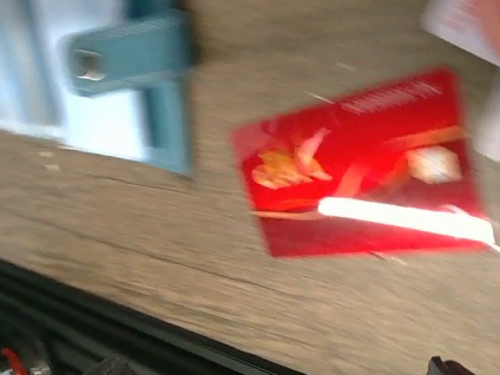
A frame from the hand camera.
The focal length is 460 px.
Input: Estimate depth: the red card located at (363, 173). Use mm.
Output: Around 150 millimeters.
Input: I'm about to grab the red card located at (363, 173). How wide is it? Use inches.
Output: Around 2.1 inches.
